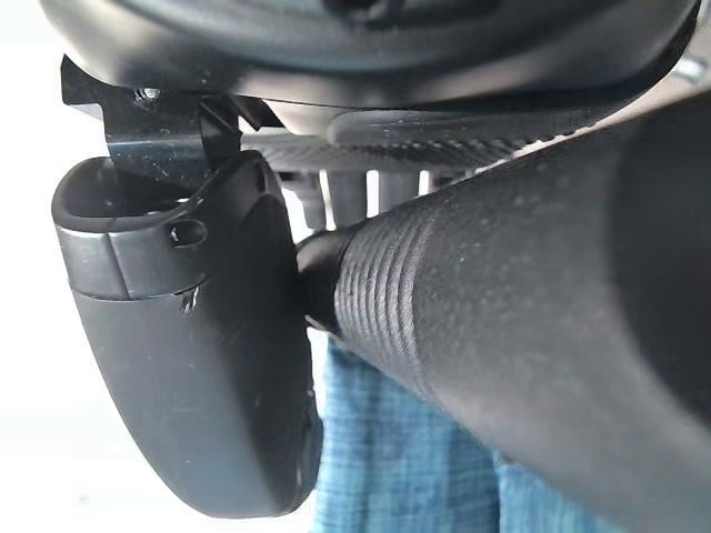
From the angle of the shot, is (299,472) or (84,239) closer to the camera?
(84,239)

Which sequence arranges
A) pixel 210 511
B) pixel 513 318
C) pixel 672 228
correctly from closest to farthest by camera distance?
pixel 672 228, pixel 513 318, pixel 210 511

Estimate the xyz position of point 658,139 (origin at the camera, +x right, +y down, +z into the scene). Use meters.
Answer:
(0.035, -0.016, 0.039)

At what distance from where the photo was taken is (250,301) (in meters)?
0.07

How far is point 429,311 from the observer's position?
8.1 cm

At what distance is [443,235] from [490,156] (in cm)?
3.3

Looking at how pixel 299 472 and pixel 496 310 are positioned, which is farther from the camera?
pixel 299 472

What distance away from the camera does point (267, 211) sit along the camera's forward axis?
79 millimetres

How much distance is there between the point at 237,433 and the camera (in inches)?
3.03

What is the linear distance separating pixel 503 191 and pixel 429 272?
0.03 meters

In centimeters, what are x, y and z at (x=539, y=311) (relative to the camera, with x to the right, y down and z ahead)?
(3.3, 0.6, 6.2)

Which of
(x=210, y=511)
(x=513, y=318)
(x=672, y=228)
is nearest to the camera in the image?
(x=672, y=228)

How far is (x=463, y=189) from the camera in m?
0.07

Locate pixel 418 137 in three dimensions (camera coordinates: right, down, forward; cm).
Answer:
(1.3, -3.0, 7.2)

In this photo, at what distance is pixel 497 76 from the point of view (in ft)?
0.17

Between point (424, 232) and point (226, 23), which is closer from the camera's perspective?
point (226, 23)

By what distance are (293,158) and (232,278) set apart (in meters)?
0.04

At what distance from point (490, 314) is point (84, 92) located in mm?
86

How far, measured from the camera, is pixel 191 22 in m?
0.04

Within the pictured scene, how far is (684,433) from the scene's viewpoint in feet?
0.15

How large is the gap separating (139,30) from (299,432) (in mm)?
98

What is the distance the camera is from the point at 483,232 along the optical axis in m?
0.07

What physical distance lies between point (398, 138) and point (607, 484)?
0.07 metres
